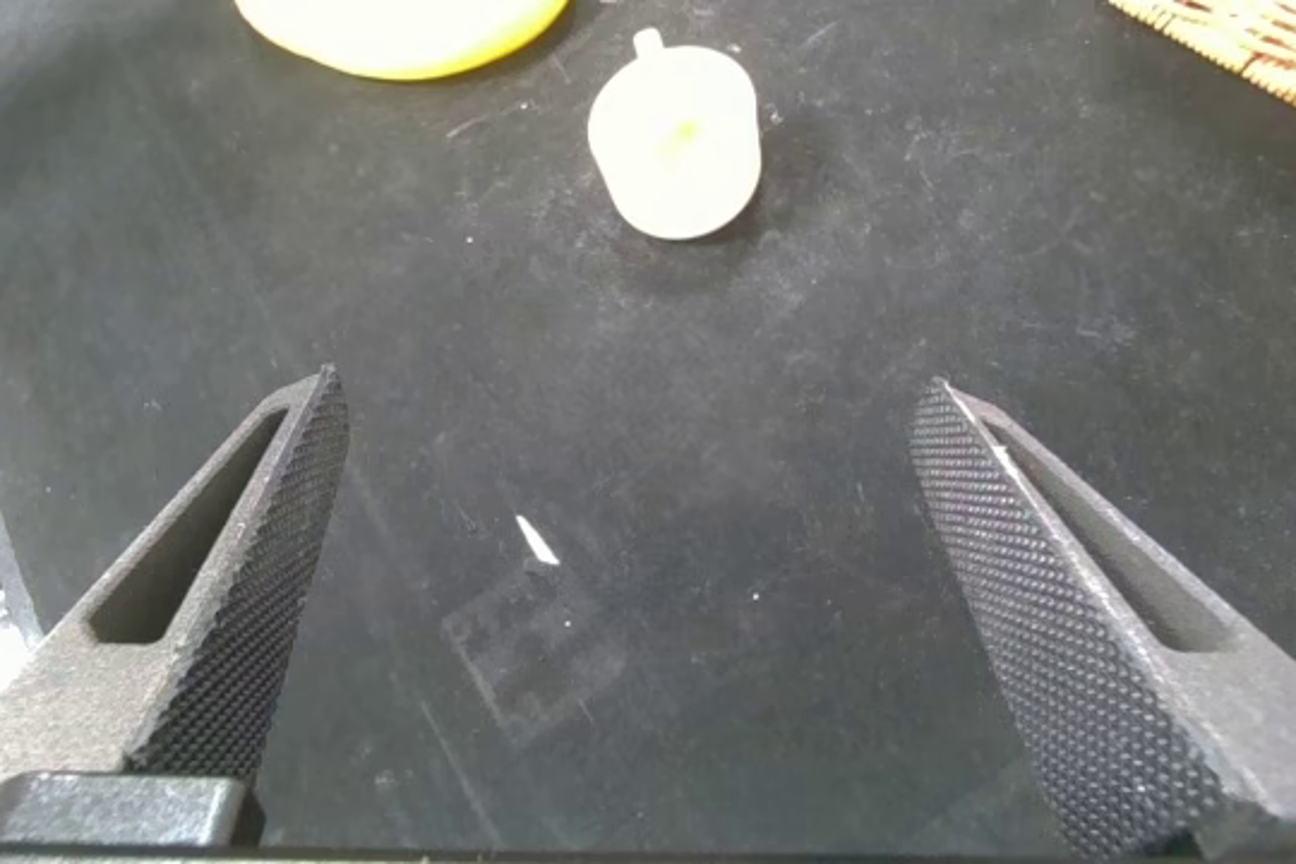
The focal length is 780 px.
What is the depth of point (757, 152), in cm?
26.8
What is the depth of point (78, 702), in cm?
7.5
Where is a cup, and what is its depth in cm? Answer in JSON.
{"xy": [678, 152], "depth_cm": 25.9}
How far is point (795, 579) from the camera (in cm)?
23.7
